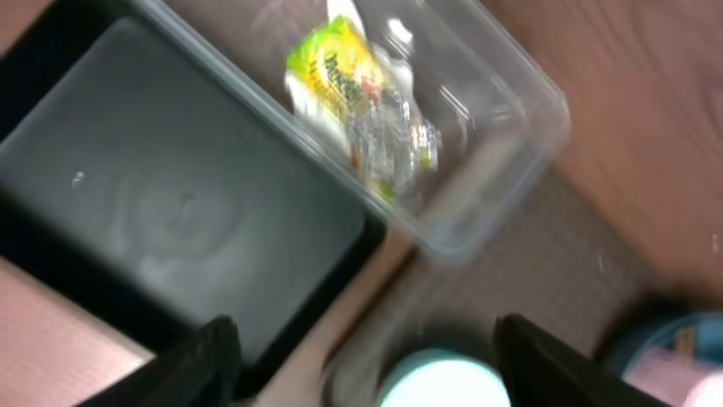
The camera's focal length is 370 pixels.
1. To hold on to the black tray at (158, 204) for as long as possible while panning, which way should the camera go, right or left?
left
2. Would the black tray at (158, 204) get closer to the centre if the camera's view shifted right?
no
